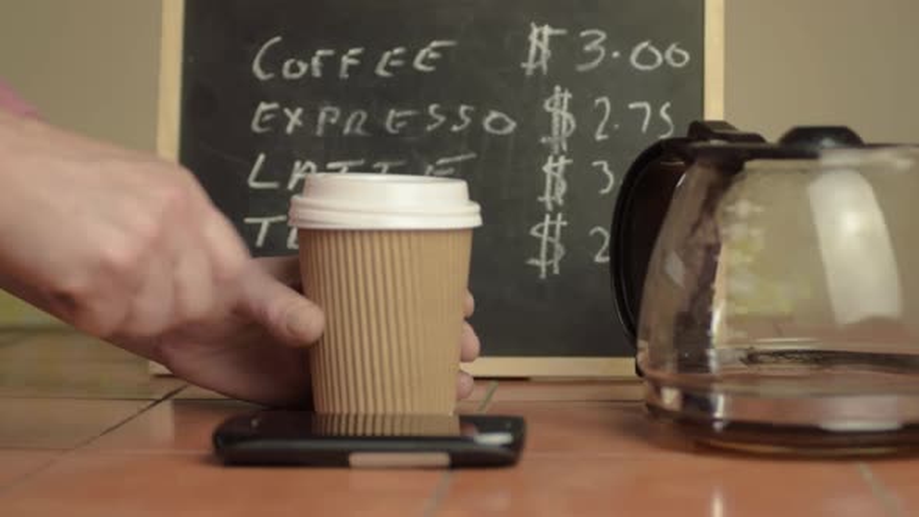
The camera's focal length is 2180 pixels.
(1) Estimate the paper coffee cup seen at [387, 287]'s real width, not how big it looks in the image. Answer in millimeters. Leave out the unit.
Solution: 69
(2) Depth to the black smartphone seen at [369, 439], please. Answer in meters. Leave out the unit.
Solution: 0.874
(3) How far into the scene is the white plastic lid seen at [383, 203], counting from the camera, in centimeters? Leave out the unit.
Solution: 92.7
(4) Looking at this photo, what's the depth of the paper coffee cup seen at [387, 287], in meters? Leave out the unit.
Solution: 0.935
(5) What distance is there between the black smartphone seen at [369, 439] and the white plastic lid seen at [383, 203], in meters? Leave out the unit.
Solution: 0.110
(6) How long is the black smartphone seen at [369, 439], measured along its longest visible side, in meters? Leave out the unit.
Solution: 0.124
